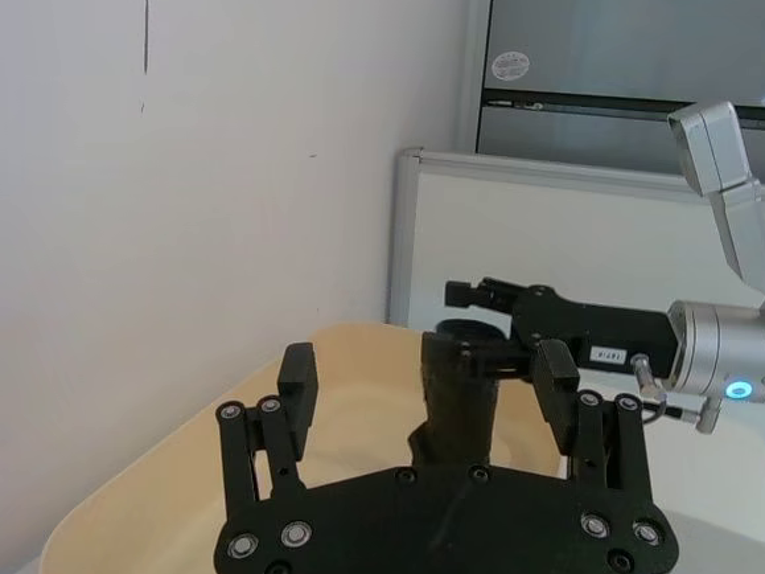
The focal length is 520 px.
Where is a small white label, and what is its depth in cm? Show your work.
Pixel: (511, 64)
Edge pixels: (492, 66), (529, 66)
Span in pixels = 529 - 492 = 37 px
Actual span ~ 7.0 cm
Depth = focal length * actual span / span in pixels = 520 * 7.0 / 37 = 98.4 cm
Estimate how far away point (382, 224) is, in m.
0.801
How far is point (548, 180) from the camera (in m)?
0.707
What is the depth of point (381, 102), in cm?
70.3
